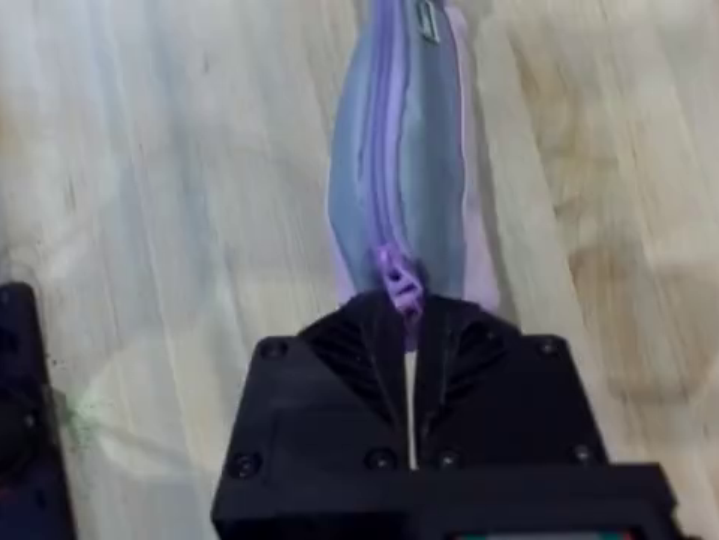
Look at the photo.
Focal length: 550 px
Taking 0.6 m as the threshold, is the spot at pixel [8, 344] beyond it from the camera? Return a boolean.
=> false
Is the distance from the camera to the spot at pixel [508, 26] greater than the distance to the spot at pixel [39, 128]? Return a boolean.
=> false
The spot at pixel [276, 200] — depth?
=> It's about 0.39 m away.
